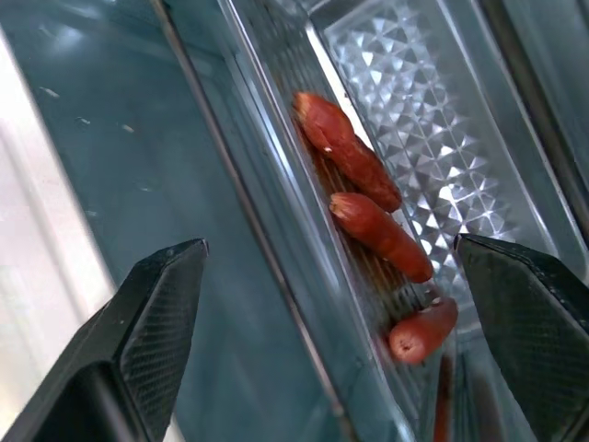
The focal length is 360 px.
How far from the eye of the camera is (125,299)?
6.6cm

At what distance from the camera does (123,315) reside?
62mm

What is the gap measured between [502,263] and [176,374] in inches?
2.91

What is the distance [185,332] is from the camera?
0.082 m

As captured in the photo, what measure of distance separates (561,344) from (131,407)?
0.075 metres

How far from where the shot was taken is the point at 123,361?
0.184 feet

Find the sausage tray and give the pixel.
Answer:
[367, 230]

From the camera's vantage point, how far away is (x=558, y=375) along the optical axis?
6.2 cm

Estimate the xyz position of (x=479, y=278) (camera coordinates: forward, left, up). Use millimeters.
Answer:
(89, -47, -14)

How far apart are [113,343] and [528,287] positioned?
0.076 meters

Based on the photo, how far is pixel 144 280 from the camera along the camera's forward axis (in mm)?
70

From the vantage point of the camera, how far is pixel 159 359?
6.7 centimetres

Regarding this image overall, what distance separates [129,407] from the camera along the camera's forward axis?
0.061 meters

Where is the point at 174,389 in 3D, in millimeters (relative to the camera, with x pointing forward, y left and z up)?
(75, 24, -35)
